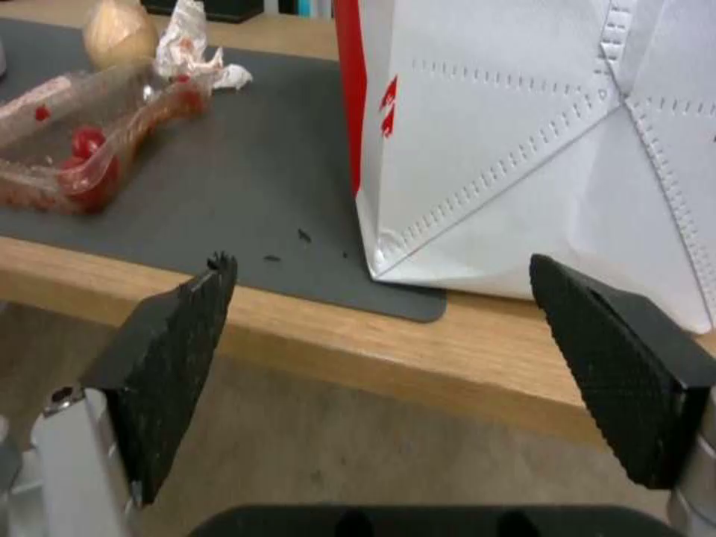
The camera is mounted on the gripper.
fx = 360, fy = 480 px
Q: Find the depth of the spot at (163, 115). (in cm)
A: 32.8 centimeters
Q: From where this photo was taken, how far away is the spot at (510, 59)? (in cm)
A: 16.0 centimeters
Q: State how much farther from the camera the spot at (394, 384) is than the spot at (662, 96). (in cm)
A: 4.9 centimeters
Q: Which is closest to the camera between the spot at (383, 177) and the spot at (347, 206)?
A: the spot at (383, 177)
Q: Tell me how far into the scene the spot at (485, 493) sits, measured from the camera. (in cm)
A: 94.7 centimeters
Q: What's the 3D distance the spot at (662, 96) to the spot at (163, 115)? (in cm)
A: 35.7 centimeters
